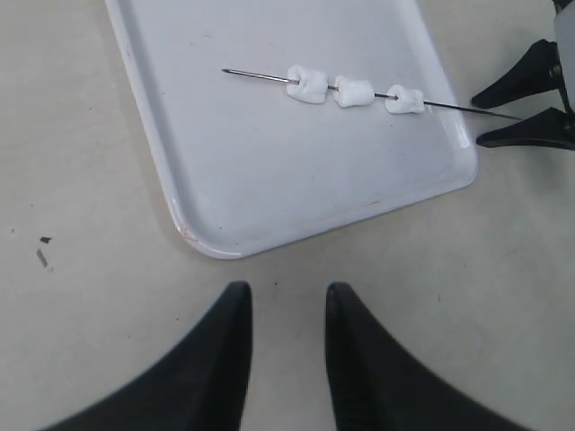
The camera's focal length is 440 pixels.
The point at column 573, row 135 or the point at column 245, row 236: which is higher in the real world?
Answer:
point at column 573, row 135
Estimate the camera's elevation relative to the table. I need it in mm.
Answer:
225
